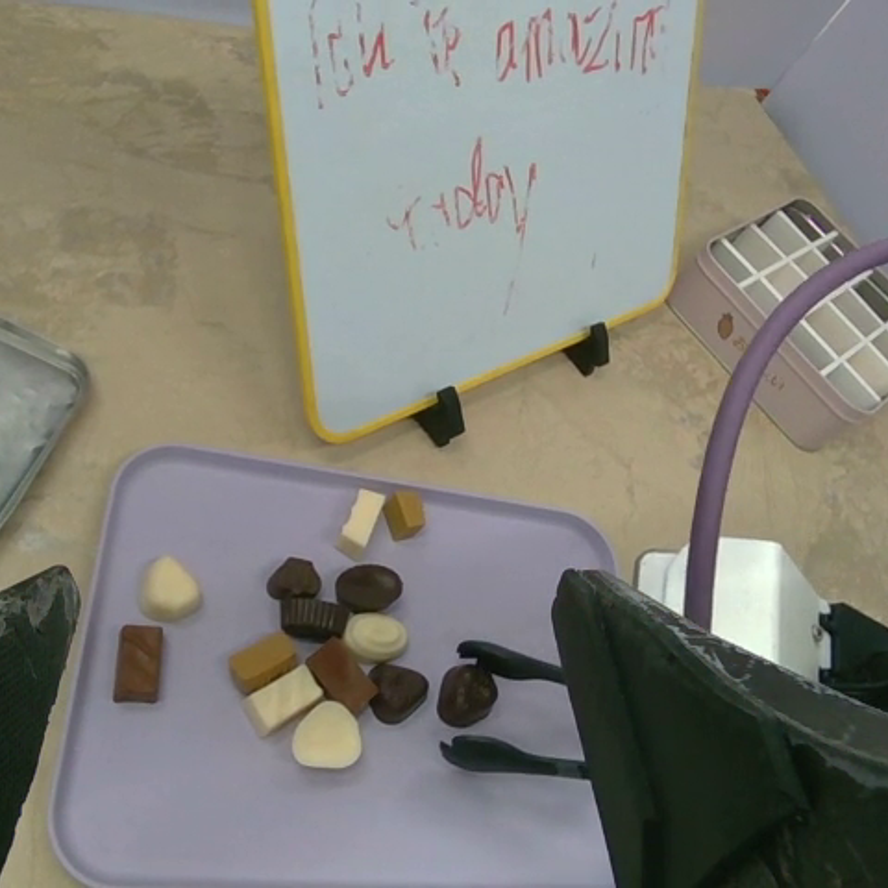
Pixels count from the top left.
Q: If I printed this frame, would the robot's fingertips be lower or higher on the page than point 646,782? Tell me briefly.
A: The robot's fingertips are higher in the frame.
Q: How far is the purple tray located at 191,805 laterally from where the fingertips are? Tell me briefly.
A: Something like 0.076 m to the left.
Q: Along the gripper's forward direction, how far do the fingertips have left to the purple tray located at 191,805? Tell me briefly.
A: Around 0.044 m forward.
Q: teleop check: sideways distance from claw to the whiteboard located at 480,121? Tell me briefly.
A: Close to 0.067 m to the right.
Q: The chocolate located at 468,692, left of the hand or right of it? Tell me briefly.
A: Should be right.
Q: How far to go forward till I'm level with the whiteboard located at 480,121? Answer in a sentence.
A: I'd say 0.356 m.
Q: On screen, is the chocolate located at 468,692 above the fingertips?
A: No.
